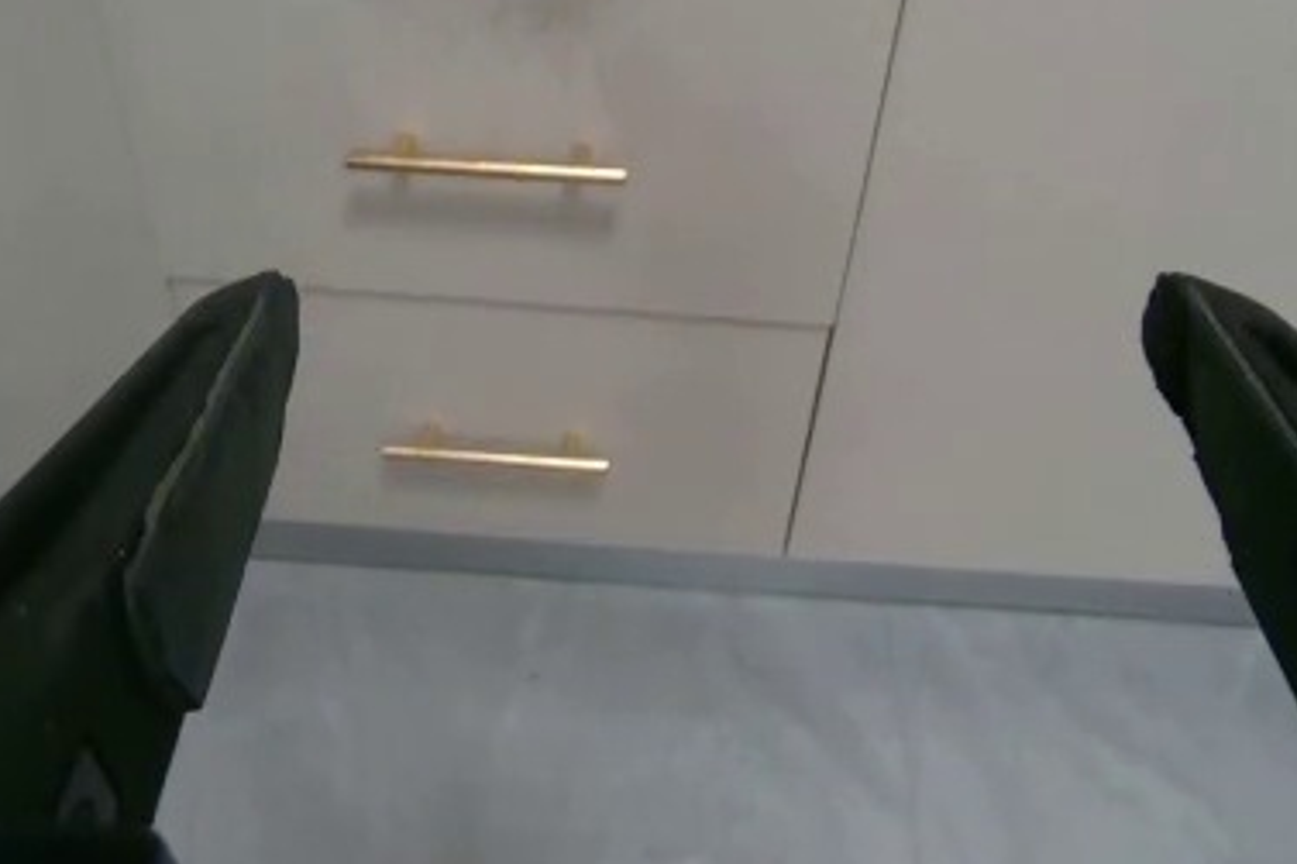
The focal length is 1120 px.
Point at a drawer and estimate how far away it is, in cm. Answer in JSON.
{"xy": [318, 39], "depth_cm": 54.1}
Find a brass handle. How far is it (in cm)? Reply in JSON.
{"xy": [400, 160], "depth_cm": 56.9}
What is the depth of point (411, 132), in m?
0.571
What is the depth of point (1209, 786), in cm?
75.7
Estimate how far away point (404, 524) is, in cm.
76.2
